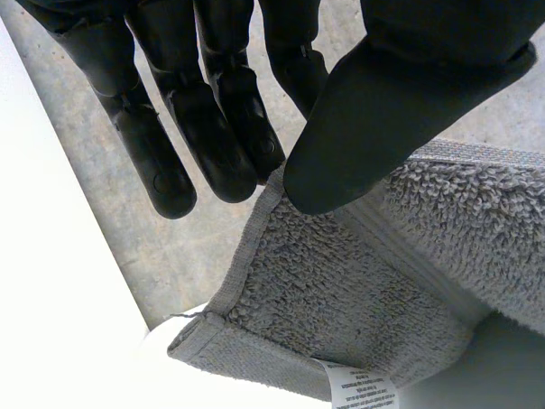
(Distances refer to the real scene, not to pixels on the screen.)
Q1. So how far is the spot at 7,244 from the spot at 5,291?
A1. 2.5 inches

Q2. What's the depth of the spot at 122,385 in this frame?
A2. 21.5 inches

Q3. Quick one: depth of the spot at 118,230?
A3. 27.4 inches

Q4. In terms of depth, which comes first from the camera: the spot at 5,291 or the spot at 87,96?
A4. the spot at 5,291

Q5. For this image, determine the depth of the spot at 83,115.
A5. 26.6 inches

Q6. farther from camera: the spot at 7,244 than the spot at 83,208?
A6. no

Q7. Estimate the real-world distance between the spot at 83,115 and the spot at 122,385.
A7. 19.2 inches

